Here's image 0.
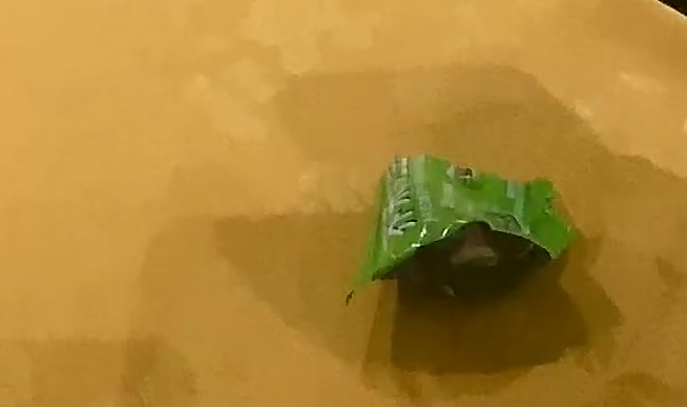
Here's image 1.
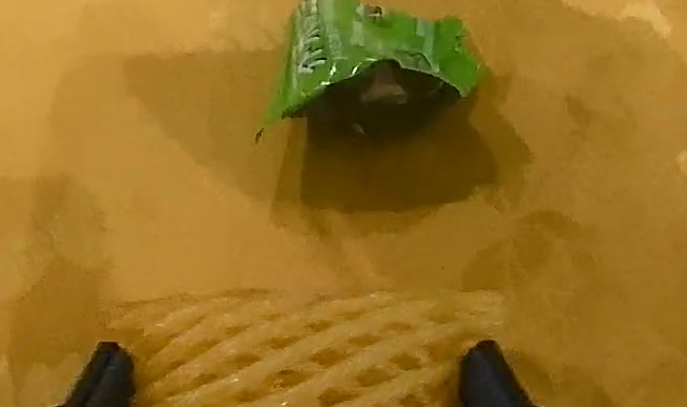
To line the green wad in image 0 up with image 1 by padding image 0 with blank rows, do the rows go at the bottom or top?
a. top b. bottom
b.
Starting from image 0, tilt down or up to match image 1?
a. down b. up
a.
